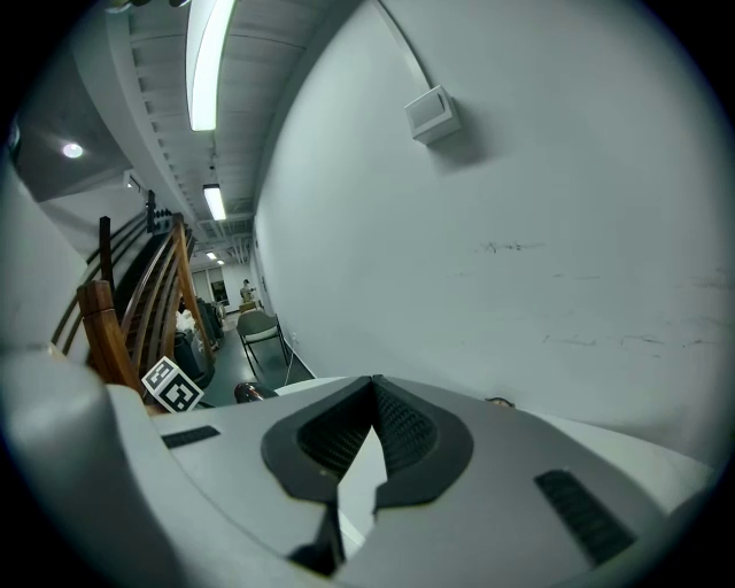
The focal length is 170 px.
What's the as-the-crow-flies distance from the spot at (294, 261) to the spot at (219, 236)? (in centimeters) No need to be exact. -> 332cm or so.
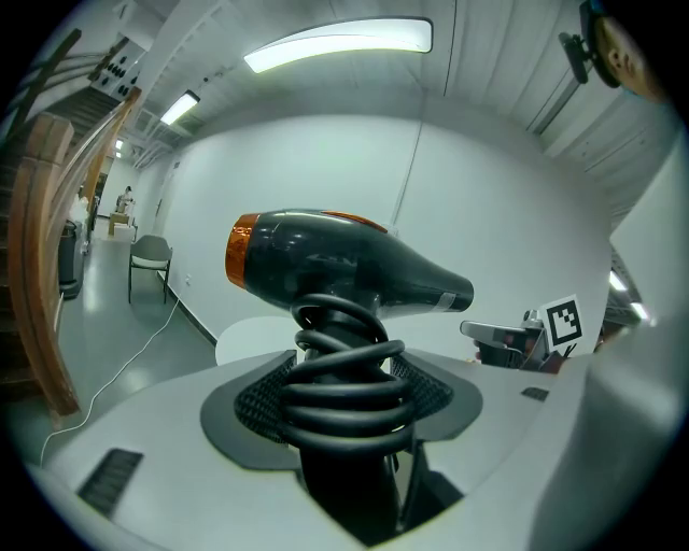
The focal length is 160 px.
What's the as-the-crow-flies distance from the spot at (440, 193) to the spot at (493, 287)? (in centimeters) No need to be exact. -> 60cm or so.
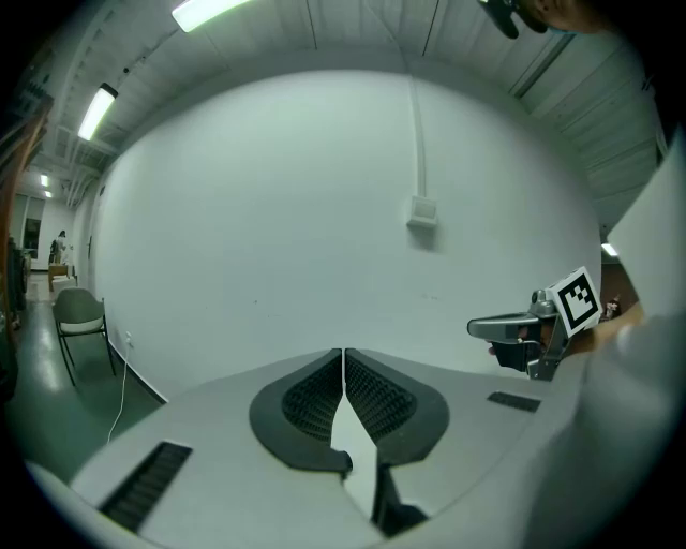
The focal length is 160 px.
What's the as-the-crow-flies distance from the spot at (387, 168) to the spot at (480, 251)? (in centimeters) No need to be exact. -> 45cm or so.
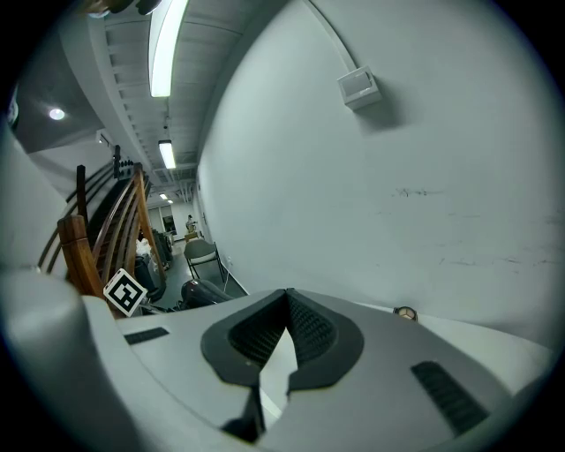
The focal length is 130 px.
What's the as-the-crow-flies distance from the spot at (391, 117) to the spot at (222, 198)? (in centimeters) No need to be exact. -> 149cm or so.
